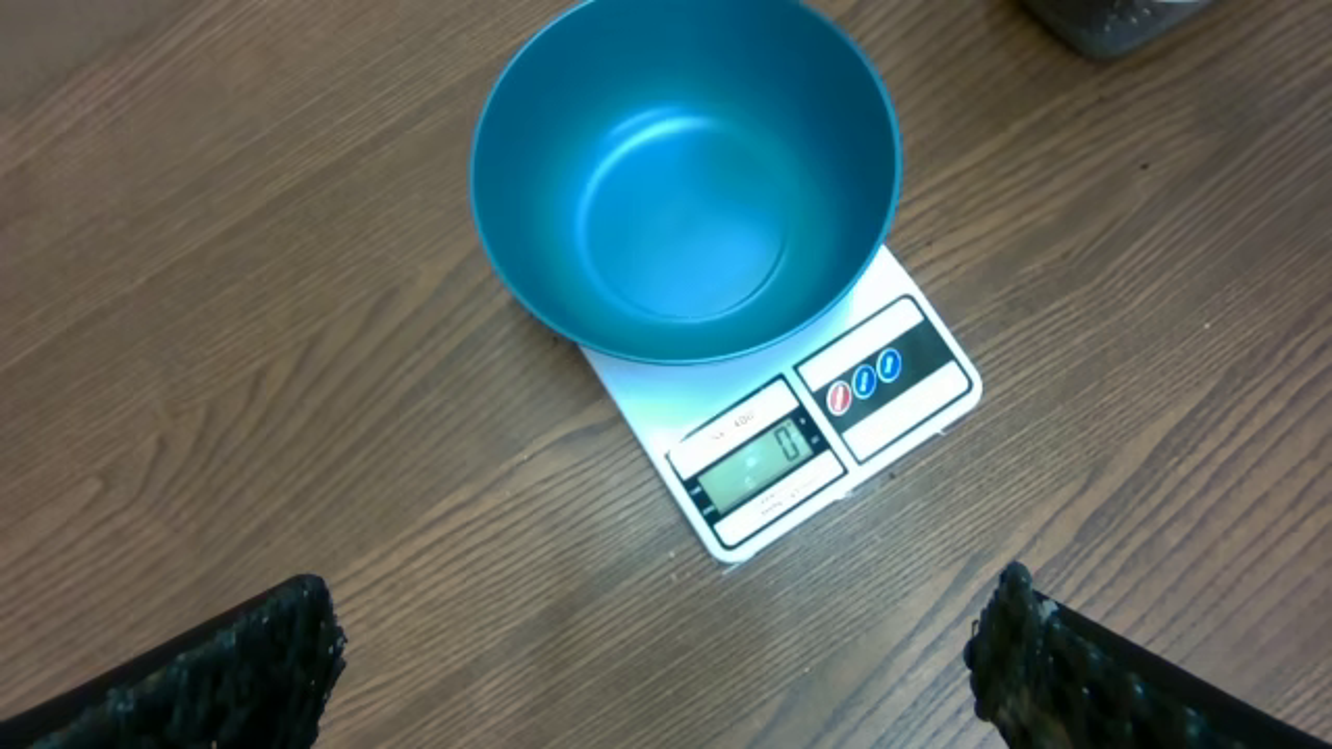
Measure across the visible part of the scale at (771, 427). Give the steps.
True span ≈ 15.2 cm
Edge pixels: (652, 463), (923, 295)
Span in the image = √((923 - 652)² + (463 - 295)²) = 319 px
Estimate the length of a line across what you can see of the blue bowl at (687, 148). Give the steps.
True span ≈ 16.6 cm
Edge pixels: (471, 182), (900, 182)
Span in the image = 900 - 471 = 429 px
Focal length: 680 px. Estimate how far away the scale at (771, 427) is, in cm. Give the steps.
Depth = focal length × true span / span in the image = 680 × 15.2 / 319 = 32.4 cm
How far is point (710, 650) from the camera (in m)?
0.313
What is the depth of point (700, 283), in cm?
32.2
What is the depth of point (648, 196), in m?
0.332
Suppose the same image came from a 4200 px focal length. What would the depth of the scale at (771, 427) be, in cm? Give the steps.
Depth = focal length × true span / span in the image = 4200 × 15.2 / 319 = 200.1 cm
